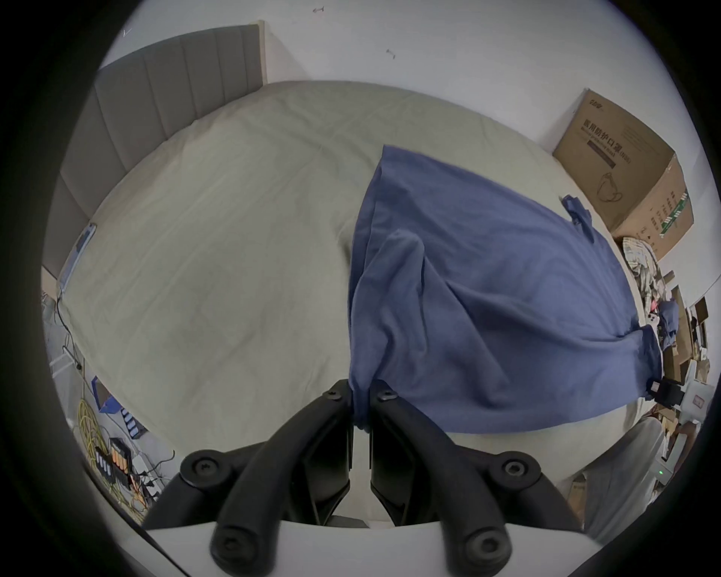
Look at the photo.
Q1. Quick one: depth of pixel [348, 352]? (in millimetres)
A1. 145mm.

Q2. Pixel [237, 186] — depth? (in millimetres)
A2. 219mm.

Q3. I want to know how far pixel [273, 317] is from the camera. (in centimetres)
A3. 15.0cm.

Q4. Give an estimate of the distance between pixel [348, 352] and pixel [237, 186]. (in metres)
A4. 0.241m.

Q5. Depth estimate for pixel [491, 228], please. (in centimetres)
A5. 22.4cm.

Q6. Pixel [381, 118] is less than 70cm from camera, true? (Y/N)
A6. Y.

